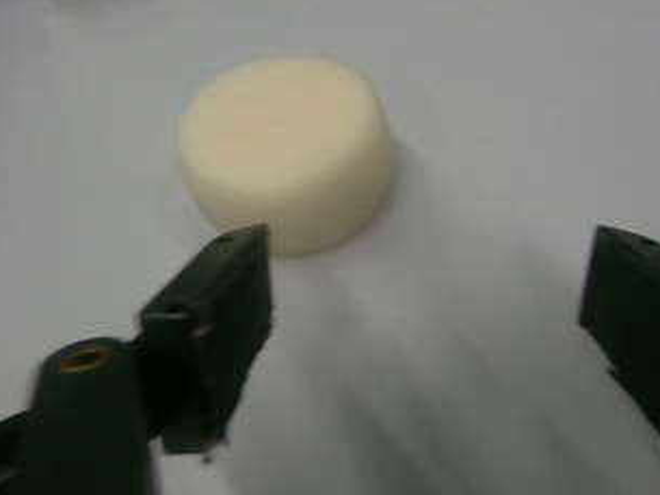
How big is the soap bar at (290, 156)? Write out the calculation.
Physical size ≈ 6.4 cm
Edges: (180, 156), (392, 156)
Size in the image = 392 - 180 = 212 px
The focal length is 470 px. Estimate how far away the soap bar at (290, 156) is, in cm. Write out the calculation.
Depth = focal length × physical size / size in the image = 470 × 6.4 / 212 = 14.2 cm
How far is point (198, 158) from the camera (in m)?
0.135
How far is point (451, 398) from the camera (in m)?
0.127
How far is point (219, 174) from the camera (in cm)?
13.2
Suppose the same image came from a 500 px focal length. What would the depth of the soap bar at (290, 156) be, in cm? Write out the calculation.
Depth = focal length × physical size / size in the image = 500 × 6.4 / 212 = 15.1 cm
